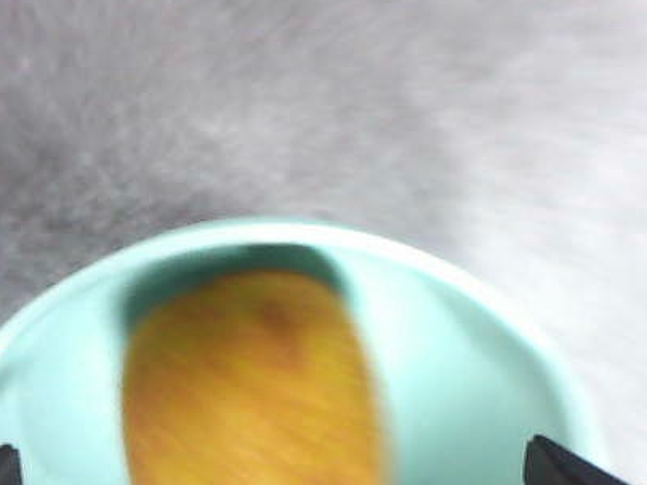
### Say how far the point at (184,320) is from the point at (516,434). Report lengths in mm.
79 millimetres

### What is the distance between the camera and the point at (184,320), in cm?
14.1 centimetres

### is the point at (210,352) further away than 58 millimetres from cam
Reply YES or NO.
YES

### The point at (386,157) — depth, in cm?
16.6 centimetres

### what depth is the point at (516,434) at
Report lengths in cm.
16.4 centimetres

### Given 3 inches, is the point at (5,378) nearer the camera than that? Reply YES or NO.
NO

